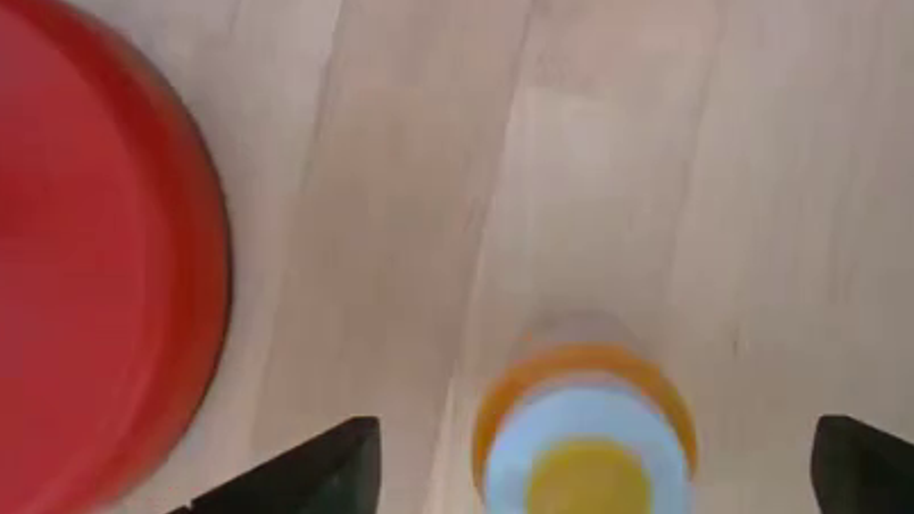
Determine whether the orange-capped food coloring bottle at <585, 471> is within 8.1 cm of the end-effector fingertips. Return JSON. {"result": true}
